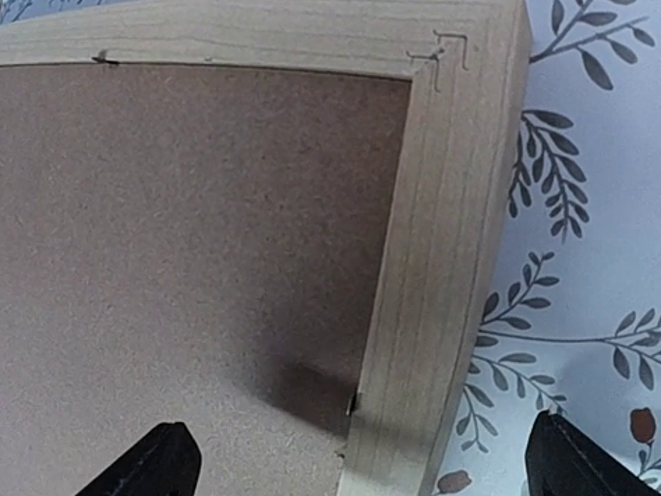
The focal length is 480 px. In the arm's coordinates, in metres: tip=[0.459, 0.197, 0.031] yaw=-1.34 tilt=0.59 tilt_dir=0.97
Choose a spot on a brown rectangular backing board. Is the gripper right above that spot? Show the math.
Brown rectangular backing board: at (152, 237)
Going straight down, the gripper lands at: (370, 437)
Offset right in the image ≈ -0.064 m
Offset up in the image ≈ 0.045 m
Image right, in the arm's axes = (cos(yaw), sin(yaw)) = (cos(-1.34), sin(-1.34)) = (0.229, -0.973)
Image up, in the arm's axes = (-sin(yaw), cos(yaw)) = (0.973, 0.229)
Move = offset right × image right + offset up × image up = -0.064 × (0.229, -0.973) + 0.045 × (0.973, 0.229) = (0.029, 0.073) m
Goal = tip + move = (0.459, 0.197) + (0.029, 0.073) = (0.488, 0.270) m
Distance to move = √(0.029² + 0.073²) = 0.079 m
Lined up (within 0.02 m)? 0.079 ≥ 0.02, so no
